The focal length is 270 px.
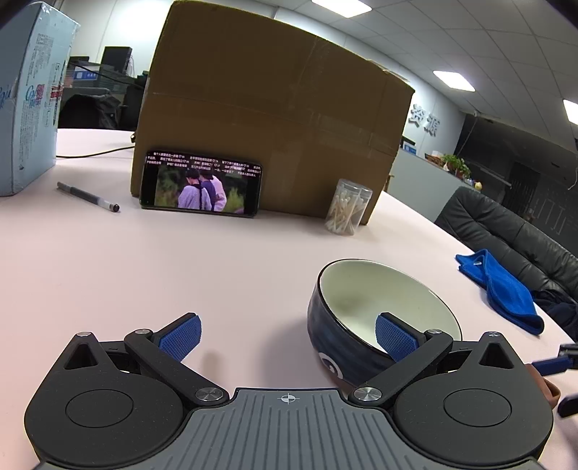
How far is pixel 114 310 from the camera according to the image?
0.162 metres

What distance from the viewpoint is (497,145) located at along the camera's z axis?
4.080 meters

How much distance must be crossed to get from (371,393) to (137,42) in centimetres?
435.1

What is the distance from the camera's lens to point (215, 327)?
18.4 cm

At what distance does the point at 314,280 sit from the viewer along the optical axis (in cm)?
28.0

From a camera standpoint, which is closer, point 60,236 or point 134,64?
point 60,236

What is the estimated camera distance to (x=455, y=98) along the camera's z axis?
4073mm

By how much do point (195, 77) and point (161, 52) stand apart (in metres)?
0.061

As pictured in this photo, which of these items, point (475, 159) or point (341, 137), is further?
point (475, 159)

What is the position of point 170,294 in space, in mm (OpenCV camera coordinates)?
(-94, 35, 198)

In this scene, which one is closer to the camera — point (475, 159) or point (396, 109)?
point (396, 109)

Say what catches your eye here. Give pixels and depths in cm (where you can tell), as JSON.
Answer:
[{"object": "pen", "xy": [89, 197], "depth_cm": 28.1}, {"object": "blue cloth", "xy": [502, 289], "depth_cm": 37.2}, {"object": "large cardboard box", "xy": [275, 119], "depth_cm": 34.7}, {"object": "phone", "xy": [201, 188], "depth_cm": 33.8}, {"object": "dark blue bowl", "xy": [365, 307], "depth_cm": 19.6}, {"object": "blue carton", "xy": [29, 119]}]

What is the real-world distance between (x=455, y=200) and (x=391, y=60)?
3609 mm

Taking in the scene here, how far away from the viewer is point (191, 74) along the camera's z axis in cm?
27.5

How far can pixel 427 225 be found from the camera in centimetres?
70.6

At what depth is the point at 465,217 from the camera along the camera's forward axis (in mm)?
1675

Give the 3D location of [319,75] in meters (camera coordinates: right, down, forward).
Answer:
(0.043, -0.254, 0.331)

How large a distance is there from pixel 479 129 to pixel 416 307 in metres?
6.441
